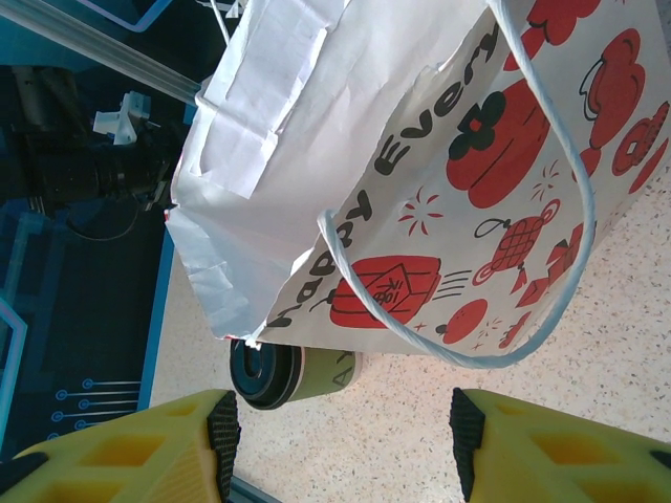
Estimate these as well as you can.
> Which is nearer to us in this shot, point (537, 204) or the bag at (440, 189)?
It looks like the bag at (440, 189) is nearer.
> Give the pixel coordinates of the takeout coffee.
(316, 371)
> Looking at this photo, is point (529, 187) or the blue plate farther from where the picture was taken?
No blue plate in view, so I can't say.
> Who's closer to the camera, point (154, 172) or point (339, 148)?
It's point (339, 148).
